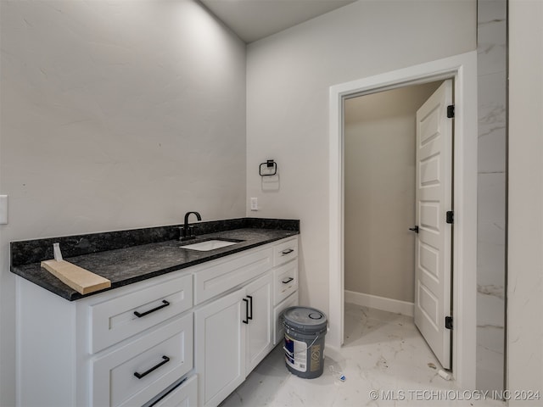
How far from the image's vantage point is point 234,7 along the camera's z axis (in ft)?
6.47

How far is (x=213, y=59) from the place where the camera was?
2.05m

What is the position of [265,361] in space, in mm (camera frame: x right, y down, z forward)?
(-48, 1183, 1817)

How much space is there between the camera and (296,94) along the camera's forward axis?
7.10ft

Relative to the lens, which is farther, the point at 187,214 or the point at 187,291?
the point at 187,214

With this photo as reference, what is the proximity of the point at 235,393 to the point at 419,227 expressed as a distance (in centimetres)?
197

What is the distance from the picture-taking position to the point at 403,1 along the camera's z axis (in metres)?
1.75

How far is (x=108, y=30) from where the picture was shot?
135cm

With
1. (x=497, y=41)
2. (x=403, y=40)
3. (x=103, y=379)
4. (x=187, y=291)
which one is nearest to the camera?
(x=103, y=379)

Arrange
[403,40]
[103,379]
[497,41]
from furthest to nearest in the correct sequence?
[403,40] → [497,41] → [103,379]

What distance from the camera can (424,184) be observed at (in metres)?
2.08

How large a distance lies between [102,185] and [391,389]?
7.01 feet

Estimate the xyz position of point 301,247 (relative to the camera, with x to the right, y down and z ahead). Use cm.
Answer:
(27, 39, 214)

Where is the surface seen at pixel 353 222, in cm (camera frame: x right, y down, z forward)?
(95, 22, 282)

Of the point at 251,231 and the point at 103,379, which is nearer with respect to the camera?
the point at 103,379

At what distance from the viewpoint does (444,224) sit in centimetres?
173

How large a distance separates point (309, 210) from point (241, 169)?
782 mm

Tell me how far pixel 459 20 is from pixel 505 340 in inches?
79.3

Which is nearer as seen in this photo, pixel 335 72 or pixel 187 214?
pixel 187 214

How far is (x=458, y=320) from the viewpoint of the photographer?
158 cm

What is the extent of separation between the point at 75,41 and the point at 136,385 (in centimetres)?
160

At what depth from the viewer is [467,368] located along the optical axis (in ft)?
5.08

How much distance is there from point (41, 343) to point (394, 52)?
101 inches
